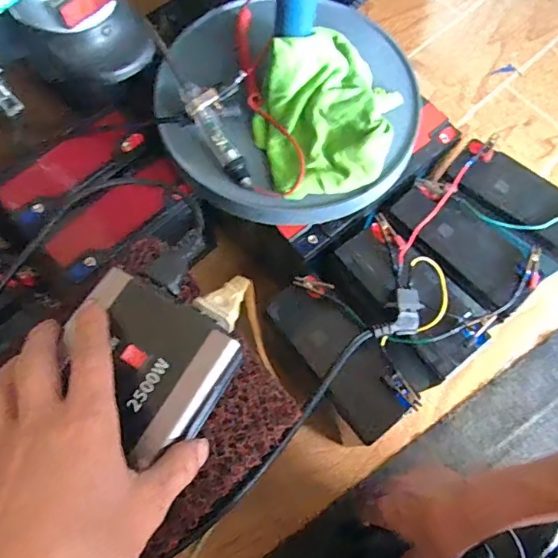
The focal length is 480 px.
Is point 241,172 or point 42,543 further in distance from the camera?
point 241,172

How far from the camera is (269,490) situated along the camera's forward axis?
1.952 ft

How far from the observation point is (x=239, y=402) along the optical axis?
364mm

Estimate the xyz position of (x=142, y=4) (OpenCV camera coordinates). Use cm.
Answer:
(-24.1, -48.7, 85.7)

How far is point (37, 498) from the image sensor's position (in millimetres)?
212

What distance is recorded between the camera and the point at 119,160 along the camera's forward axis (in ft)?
1.878

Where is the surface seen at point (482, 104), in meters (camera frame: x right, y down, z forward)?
(0.329, -0.282, 0.782)

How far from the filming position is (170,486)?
10.18 inches

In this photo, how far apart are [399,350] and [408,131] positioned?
243 mm

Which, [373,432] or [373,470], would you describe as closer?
[373,432]

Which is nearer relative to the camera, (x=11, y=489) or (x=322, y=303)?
(x=11, y=489)

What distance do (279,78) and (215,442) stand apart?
1.102ft

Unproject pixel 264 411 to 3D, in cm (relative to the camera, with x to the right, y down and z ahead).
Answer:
(-1.1, 10.0, 36.3)

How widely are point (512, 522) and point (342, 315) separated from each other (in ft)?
0.750

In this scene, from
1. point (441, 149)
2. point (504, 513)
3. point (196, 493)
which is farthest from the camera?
point (441, 149)

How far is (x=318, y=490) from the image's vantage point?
0.595m

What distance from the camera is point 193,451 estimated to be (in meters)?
0.288

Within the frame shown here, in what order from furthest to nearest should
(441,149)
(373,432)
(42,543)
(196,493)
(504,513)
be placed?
(441,149)
(373,432)
(504,513)
(196,493)
(42,543)

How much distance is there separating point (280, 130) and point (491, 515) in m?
0.399

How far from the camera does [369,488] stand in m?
0.593

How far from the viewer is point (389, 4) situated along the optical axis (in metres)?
0.849

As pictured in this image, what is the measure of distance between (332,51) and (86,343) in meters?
0.361

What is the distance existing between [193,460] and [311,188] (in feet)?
0.978
